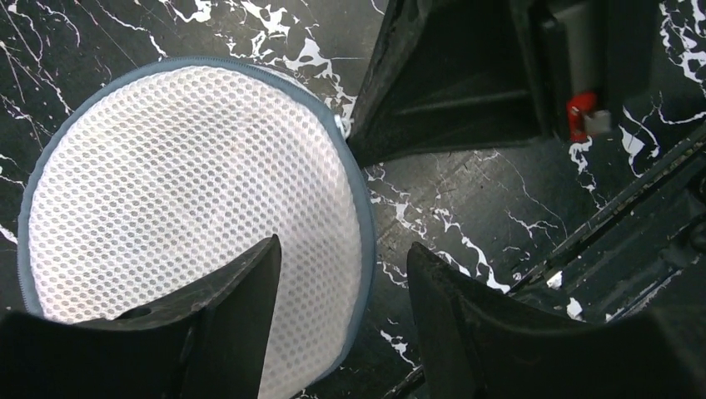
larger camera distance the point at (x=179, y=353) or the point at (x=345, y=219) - the point at (x=345, y=219)
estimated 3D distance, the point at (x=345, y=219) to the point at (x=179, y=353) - 93 millimetres
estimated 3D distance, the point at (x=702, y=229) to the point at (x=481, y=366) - 339 millimetres
